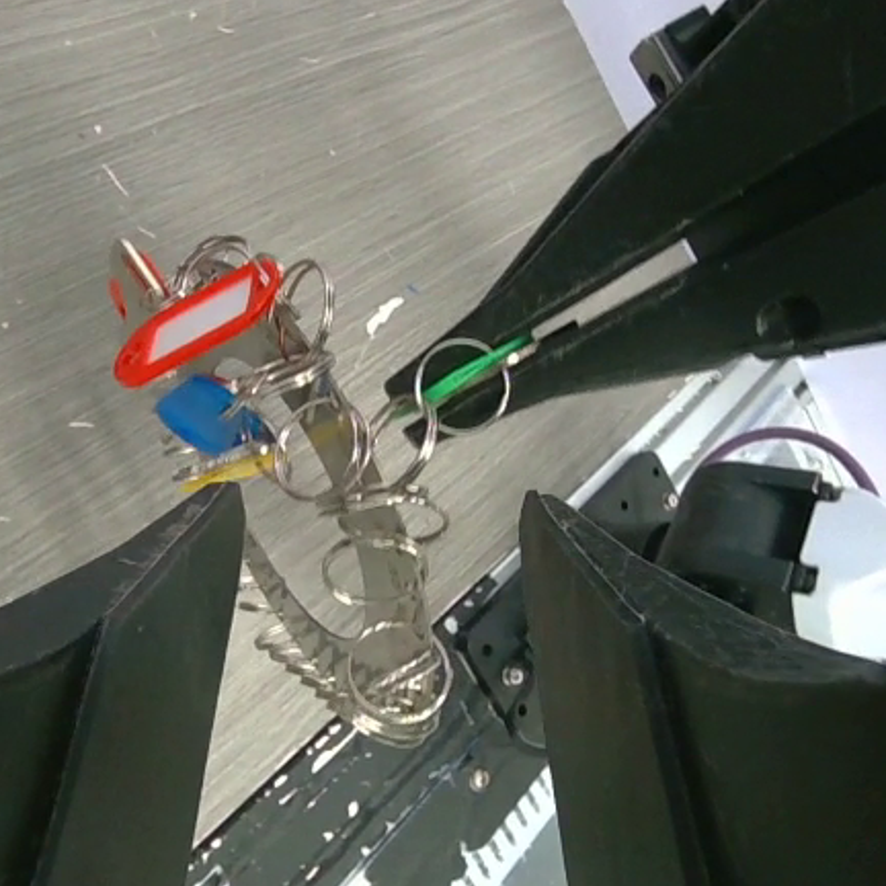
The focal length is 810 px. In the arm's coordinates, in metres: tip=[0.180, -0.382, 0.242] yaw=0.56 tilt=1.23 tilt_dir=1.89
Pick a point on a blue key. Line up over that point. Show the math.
Blue key: pixel (202, 411)
Spot straight below the gripper: (347, 512)
Offset right in the picture ≈ -0.016 m
Offset up in the picture ≈ 0.027 m
Picture right, in the arm's axes = (cos(yaw), sin(yaw)) = (cos(0.56), sin(0.56)) = (0.847, 0.531)
Picture up, in the arm's axes = (-sin(yaw), cos(yaw)) = (-0.531, 0.847)
Move = offset right × picture right + offset up × picture up = -0.016 × (0.847, 0.531) + 0.027 × (-0.531, 0.847) = (-0.028, 0.014) m
Target = tip + move = (0.180, -0.382) + (-0.028, 0.014) = (0.152, -0.368) m
Distance to move = √((-0.028)² + 0.014²) = 0.031 m
Lined up to begin with (within 0.02 m)? 0.031 ≥ 0.02, so no
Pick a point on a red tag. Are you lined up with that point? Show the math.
Red tag: pixel (202, 323)
Spot straight below the gripper: (347, 512)
Offset right in the picture ≈ -0.022 m
Offset up in the picture ≈ 0.043 m
Picture right, in the arm's axes = (cos(yaw), sin(yaw)) = (cos(0.56), sin(0.56)) = (0.847, 0.531)
Picture up, in the arm's axes = (-sin(yaw), cos(yaw)) = (-0.531, 0.847)
Move = offset right × picture right + offset up × picture up = -0.022 × (0.847, 0.531) + 0.043 × (-0.531, 0.847) = (-0.041, 0.025) m
Target = tip + move = (0.180, -0.382) + (-0.041, 0.025) = (0.139, -0.357) m
Distance to move = √((-0.041)² + 0.025²) = 0.048 m
Lined up (within 0.02 m)? 0.048 ≥ 0.02, so no
